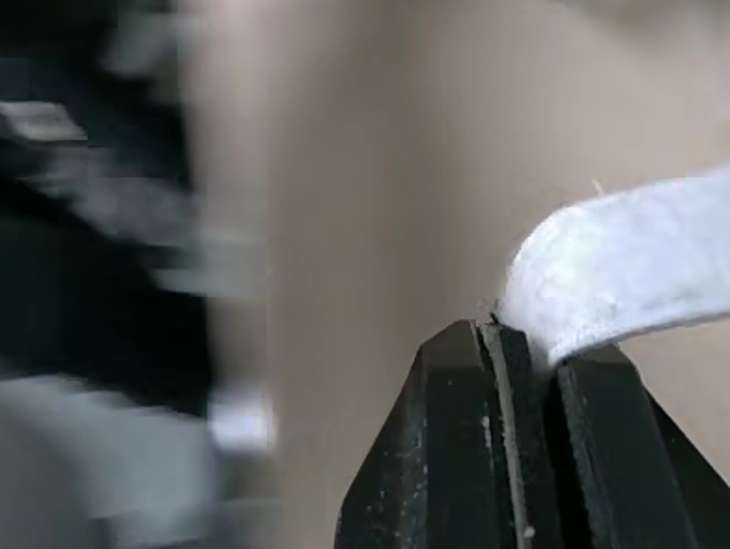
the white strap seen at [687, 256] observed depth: 7.4 centimeters.
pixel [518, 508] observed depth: 6.0 centimeters.
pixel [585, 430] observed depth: 6.4 centimeters.
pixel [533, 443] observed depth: 6.4 centimeters.
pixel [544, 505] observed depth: 6.0 centimeters.
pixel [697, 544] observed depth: 5.6 centimeters.
